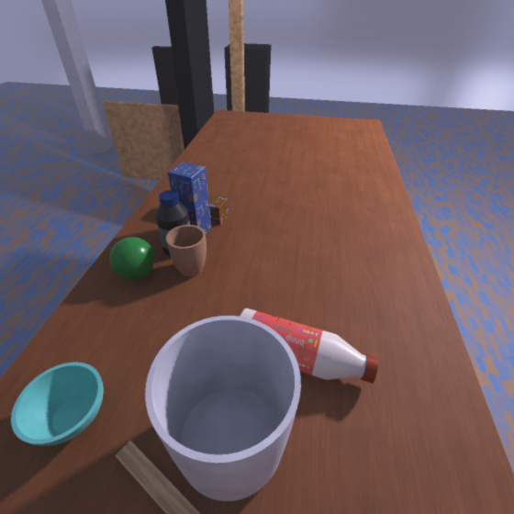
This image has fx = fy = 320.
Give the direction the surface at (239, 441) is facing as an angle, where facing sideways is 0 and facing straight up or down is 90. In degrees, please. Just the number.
90
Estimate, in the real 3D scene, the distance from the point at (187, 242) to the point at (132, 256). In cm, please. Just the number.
9.3
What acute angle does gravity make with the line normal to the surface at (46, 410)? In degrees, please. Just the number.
53
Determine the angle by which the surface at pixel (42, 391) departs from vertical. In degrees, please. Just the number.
23
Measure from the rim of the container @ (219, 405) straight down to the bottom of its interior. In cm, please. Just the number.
12.4
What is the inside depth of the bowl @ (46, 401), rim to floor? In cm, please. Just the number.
3.7
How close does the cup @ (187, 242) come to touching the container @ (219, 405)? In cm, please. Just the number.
18.4
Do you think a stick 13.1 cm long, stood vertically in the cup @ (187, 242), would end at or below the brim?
No
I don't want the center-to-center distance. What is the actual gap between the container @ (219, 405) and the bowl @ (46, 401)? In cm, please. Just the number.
7.5
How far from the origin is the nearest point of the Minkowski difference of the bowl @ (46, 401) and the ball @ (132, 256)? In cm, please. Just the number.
15.7
